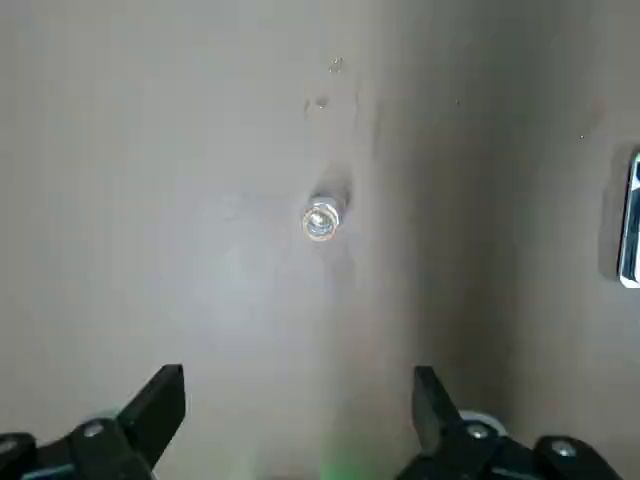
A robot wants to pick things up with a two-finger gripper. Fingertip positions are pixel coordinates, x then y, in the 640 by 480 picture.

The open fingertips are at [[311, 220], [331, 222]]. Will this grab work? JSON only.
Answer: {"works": false, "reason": "too_narrow"}

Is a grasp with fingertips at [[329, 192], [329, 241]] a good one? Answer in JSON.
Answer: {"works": true}

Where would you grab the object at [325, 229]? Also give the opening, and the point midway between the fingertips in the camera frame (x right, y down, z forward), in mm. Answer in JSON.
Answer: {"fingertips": [[292, 218], [350, 224]], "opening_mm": 86, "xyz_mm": [0, -36, 571]}

